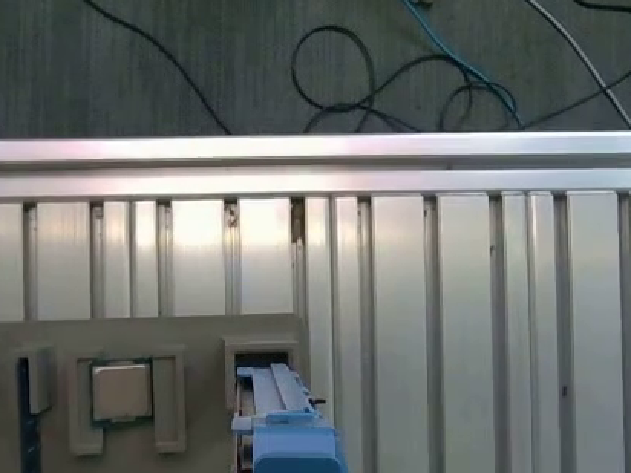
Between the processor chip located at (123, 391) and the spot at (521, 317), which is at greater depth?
The spot at (521, 317)
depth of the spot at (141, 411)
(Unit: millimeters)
328 millimeters
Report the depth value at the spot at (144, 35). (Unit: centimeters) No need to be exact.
121 centimeters
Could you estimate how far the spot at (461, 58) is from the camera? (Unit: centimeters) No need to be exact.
130 centimeters
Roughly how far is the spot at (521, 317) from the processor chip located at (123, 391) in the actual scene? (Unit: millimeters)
240 millimeters
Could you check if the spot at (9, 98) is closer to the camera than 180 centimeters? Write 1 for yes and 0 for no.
1
